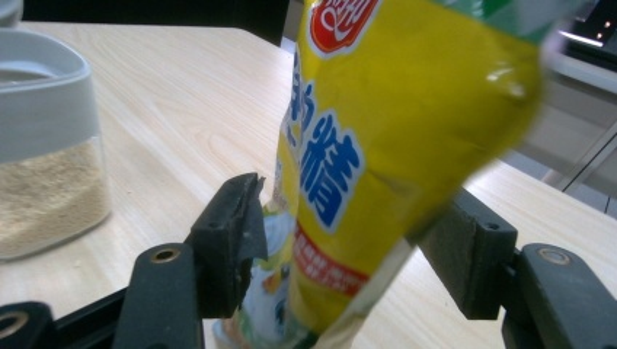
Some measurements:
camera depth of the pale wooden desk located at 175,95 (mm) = 388
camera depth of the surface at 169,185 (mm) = 257
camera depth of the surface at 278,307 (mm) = 114
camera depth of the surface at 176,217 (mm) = 232
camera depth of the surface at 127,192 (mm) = 240
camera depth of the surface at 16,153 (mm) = 147
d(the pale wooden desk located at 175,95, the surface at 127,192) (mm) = 186
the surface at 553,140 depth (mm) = 1361
